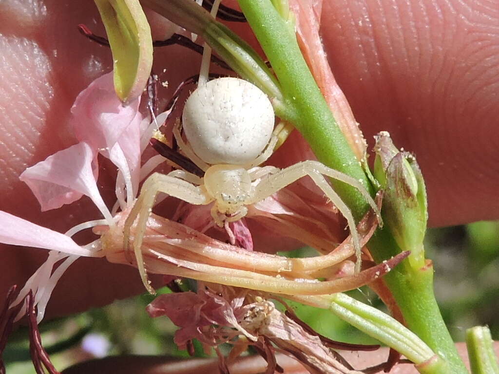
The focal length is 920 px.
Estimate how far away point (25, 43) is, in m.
0.054
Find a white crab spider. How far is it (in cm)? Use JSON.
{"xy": [229, 161], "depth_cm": 4.9}
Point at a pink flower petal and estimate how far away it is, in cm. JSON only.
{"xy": [65, 178], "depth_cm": 4.5}
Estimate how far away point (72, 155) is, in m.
0.046
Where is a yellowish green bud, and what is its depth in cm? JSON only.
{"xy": [401, 196], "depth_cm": 4.4}
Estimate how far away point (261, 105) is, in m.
0.045
